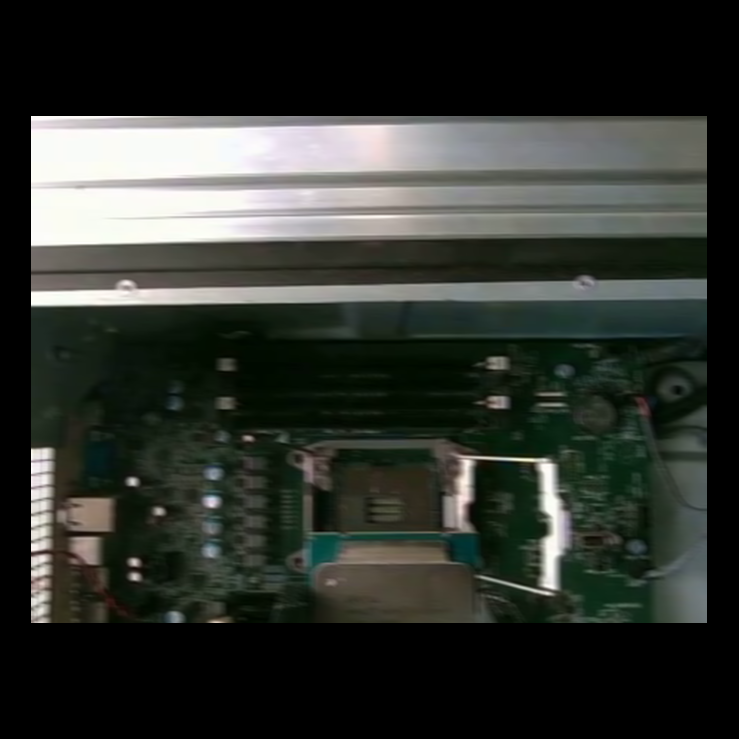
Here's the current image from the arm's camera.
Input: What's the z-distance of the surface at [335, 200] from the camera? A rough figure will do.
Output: approx. 346 millimetres
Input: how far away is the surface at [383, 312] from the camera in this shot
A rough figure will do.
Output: approx. 255 millimetres
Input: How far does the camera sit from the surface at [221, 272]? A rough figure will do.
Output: approx. 175 millimetres
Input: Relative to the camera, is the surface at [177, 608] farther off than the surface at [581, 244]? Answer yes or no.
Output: yes
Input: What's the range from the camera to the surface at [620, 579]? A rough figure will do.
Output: approx. 310 millimetres
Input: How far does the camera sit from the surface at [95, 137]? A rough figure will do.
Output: approx. 352 millimetres
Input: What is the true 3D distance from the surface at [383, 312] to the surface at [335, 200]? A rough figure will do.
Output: approx. 121 millimetres
